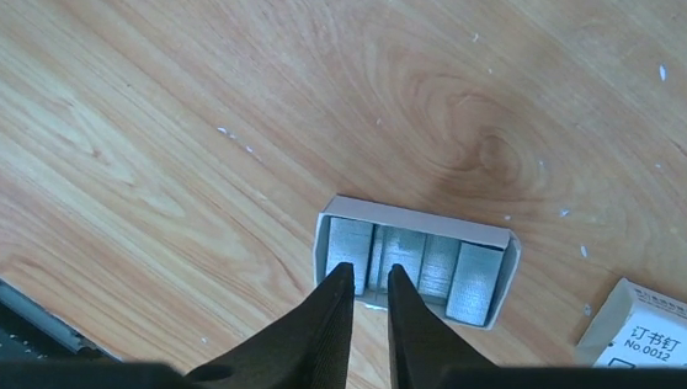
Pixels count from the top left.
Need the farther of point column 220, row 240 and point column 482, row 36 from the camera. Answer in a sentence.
Point column 220, row 240 sits farther back.
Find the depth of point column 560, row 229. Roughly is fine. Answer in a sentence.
It's about 152 mm away.
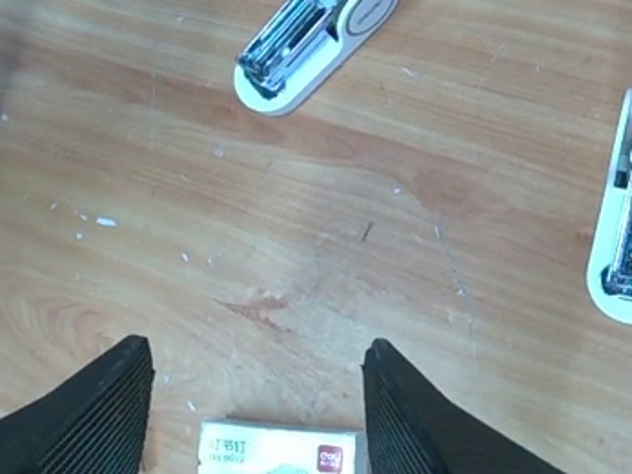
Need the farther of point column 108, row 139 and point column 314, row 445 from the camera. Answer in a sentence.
Point column 108, row 139 sits farther back.
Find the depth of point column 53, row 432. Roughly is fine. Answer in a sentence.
It's about 94 mm away.
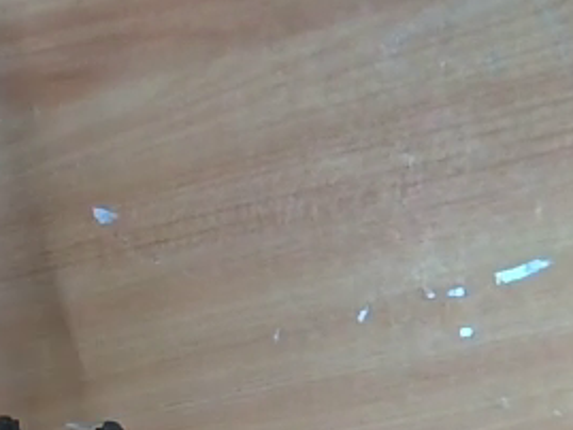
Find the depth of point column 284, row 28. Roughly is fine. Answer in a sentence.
It's about 150 mm away.
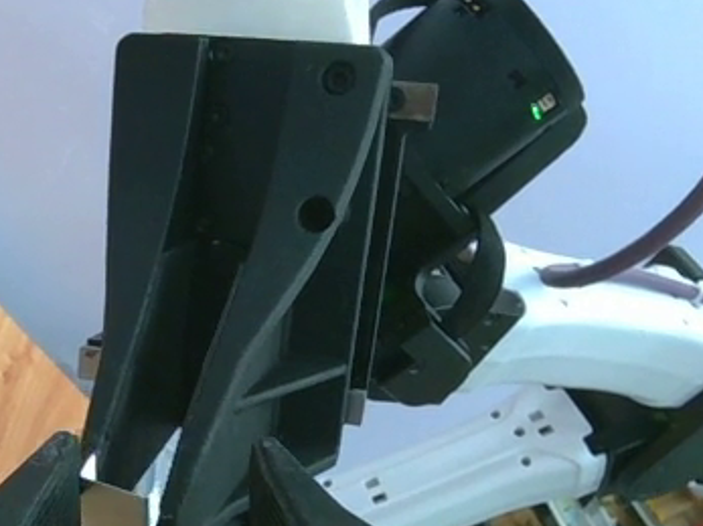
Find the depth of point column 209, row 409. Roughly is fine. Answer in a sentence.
It's about 162 mm away.
